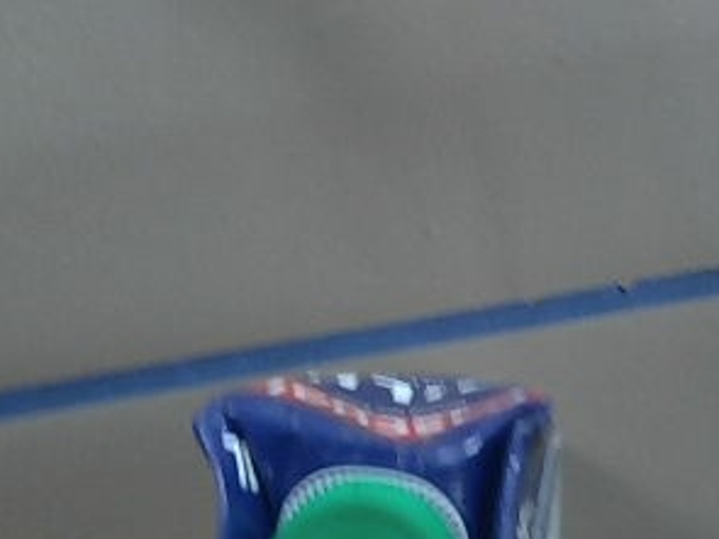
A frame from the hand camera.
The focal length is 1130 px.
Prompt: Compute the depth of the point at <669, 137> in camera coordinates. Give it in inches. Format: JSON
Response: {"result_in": 14.7}

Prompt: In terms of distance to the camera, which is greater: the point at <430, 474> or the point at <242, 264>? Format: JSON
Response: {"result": "point at <242, 264>"}

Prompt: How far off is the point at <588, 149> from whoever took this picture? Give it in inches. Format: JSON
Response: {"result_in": 14.8}

